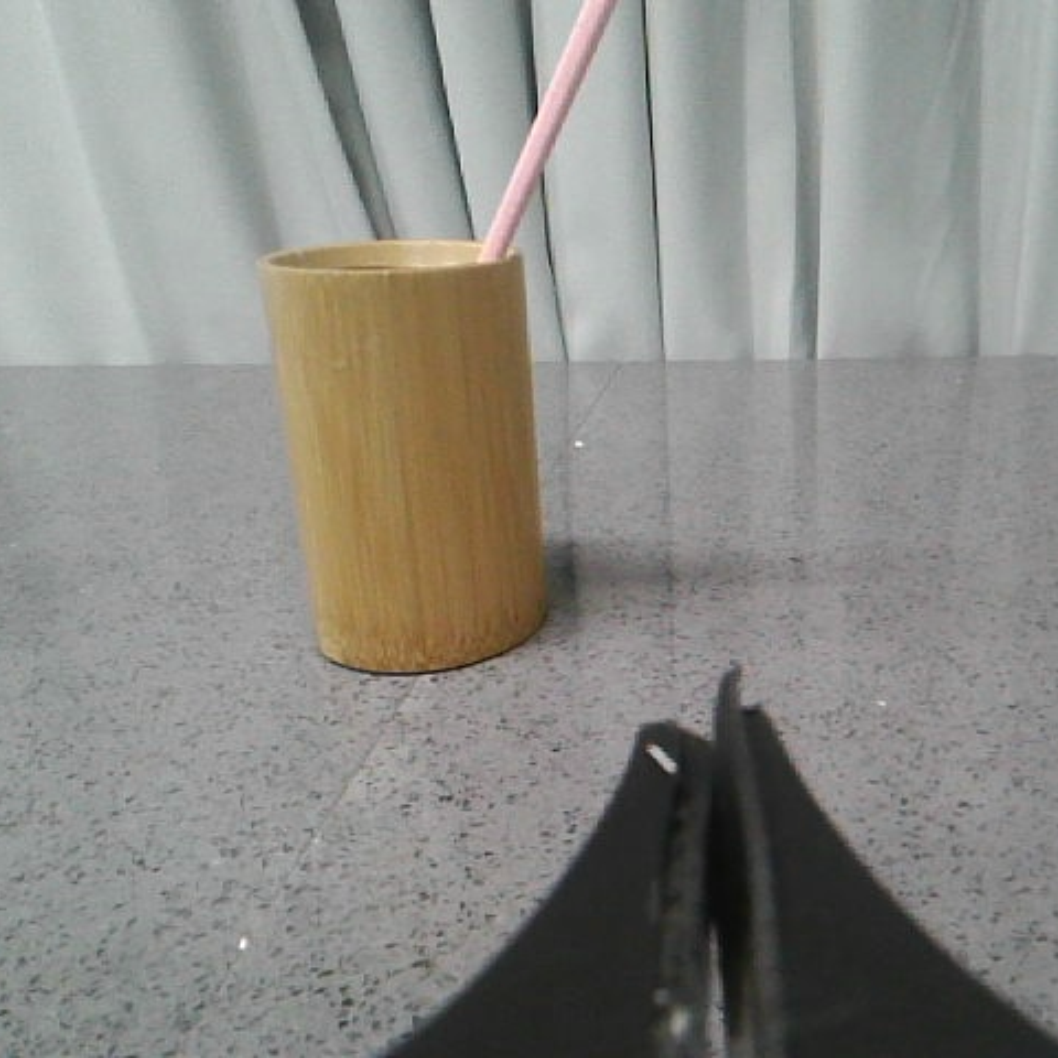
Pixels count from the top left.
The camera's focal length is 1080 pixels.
How much jaw opening does the cylinder located at (x=413, y=450) require? -> 0.08 m
How far does the chopstick located at (x=549, y=122) sit from the cylinder located at (x=413, y=450)? -> 0.11 m
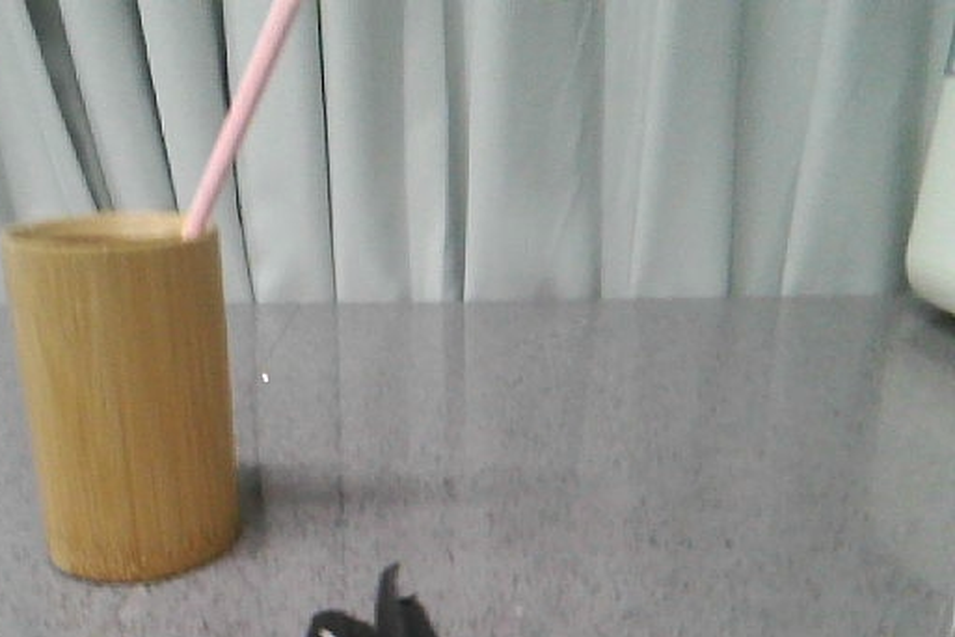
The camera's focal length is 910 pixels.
How much jaw opening does the holder located at (x=123, y=397) require? -> 0.08 m
How far does the holder located at (x=123, y=397) sit from the chopstick located at (x=237, y=112)? -> 0.11 m
